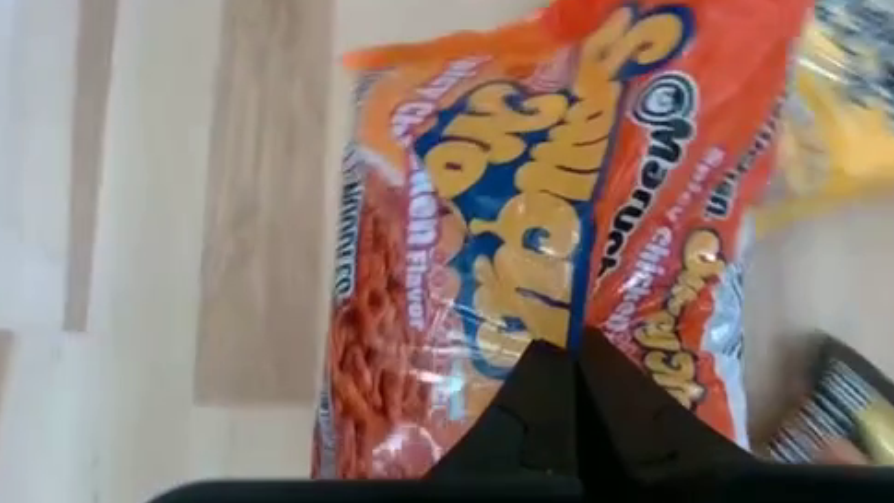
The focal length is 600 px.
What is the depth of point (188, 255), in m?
0.22
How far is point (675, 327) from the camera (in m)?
0.11
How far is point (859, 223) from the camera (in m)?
0.21
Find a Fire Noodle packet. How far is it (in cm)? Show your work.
Location: (557, 166)
Endpoints: (346, 177), (744, 213)
Span in pixels = √((744 - 346)² + (213 - 177)²) = 400 px
True span ≈ 8.2 cm
Distance from the camera = focal length · true span / span in pixels = 600 · 8.2 / 400 = 12.3 cm
